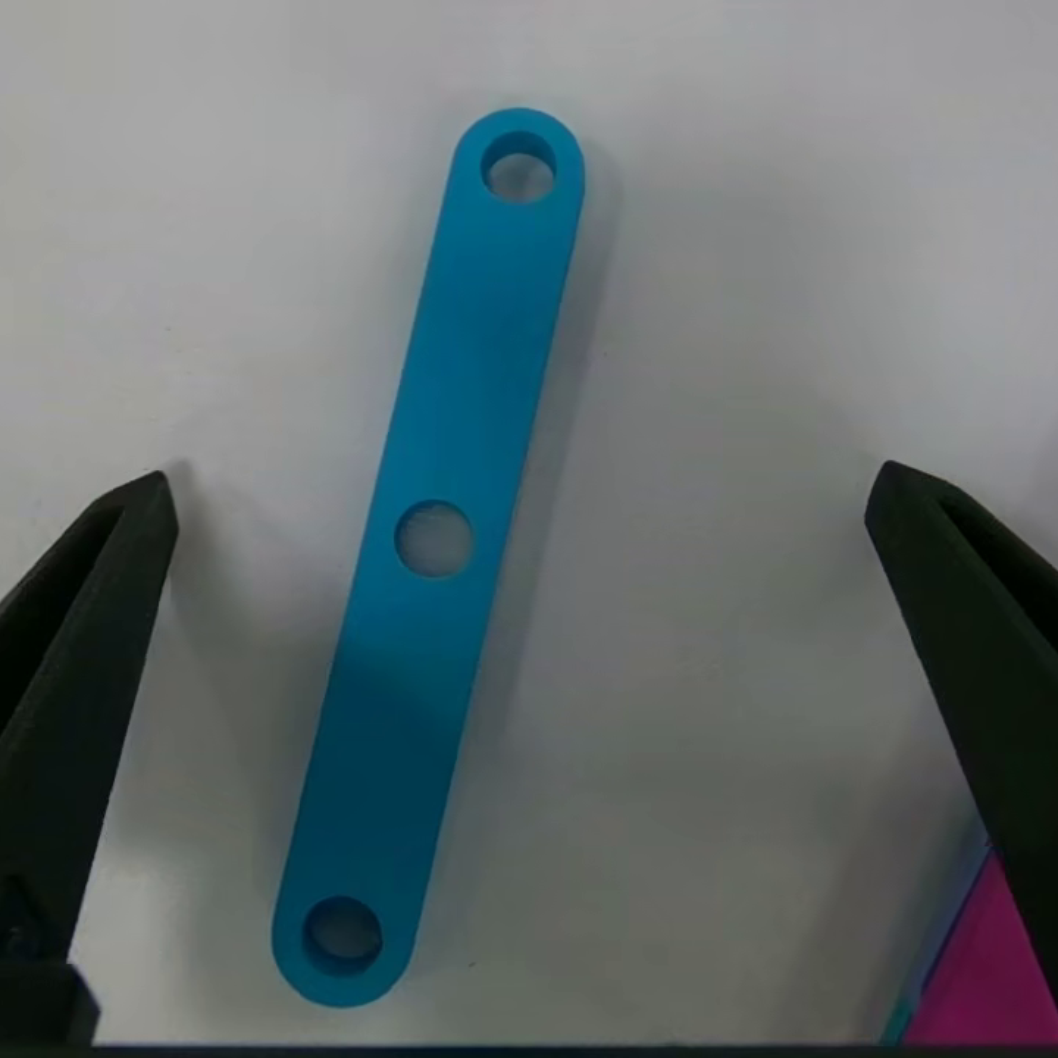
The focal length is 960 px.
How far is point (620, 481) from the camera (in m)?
0.13
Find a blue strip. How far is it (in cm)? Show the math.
Position in the image: (398, 695)
Opposite edges: (326, 1004), (534, 112)
Apparent size = sqrt((534 - 326)^2 + (1004 - 112)^2) = 916 px
Physical size ≈ 11.8 cm
Depth = focal length * physical size / apparent size = 960 * 11.8 / 916 = 12.4 cm
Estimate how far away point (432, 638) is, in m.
0.12
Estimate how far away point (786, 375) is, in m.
0.13
